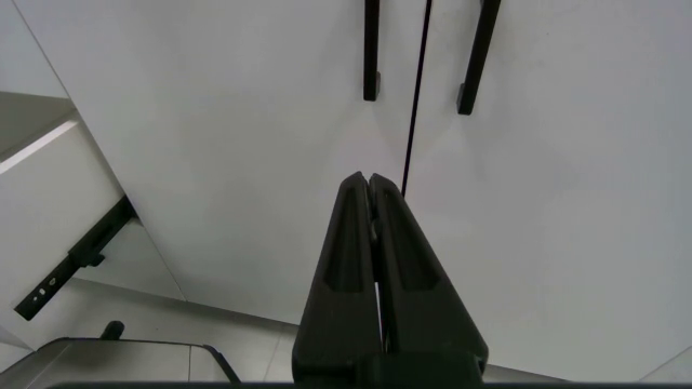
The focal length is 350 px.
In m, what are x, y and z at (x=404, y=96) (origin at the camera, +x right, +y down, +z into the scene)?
(0.050, -0.085, 0.299)

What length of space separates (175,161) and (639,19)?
1.462 ft

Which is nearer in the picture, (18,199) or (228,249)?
(18,199)

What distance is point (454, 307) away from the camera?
75 mm

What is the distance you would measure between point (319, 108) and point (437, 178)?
134mm

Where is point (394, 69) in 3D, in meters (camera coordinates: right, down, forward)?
(0.039, -0.103, 0.285)

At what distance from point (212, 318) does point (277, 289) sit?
27.6 cm

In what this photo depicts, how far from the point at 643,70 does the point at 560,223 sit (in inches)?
6.17

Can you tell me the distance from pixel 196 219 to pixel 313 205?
0.185 m

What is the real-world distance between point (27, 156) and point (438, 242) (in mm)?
469

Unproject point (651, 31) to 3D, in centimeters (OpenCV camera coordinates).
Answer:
(20.3, -11.0, 23.2)

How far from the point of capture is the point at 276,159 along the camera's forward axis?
0.378m

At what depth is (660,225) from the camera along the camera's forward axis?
0.332 m

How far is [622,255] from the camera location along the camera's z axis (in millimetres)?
365

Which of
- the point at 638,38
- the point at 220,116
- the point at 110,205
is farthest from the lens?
the point at 110,205

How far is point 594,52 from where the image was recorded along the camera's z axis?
9.72 inches

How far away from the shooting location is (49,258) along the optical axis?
0.415 m

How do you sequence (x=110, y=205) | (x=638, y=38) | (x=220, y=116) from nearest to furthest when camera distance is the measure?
(x=638, y=38) → (x=220, y=116) → (x=110, y=205)

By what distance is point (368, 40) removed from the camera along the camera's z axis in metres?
0.251

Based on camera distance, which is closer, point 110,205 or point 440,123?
point 440,123

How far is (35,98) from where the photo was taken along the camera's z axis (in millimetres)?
398

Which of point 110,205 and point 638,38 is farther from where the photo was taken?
point 110,205

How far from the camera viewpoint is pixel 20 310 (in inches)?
15.28
